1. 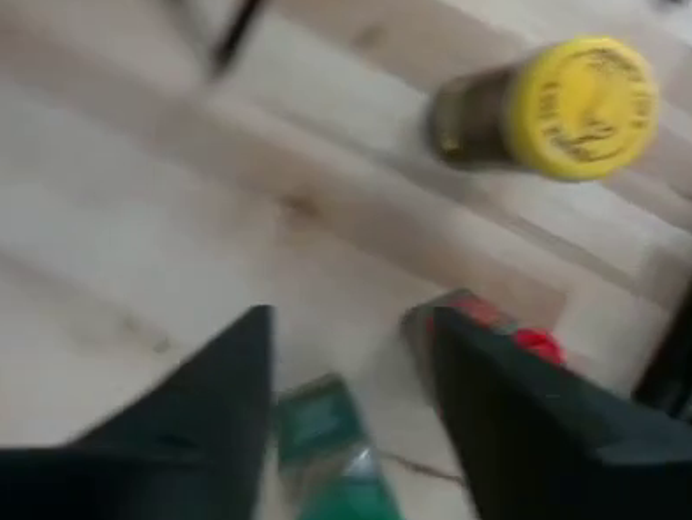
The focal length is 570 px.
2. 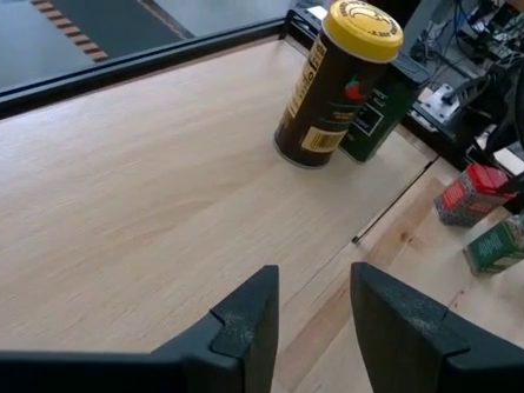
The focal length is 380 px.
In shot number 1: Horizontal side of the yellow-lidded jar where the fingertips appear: left
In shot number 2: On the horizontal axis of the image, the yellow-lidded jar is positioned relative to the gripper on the right.
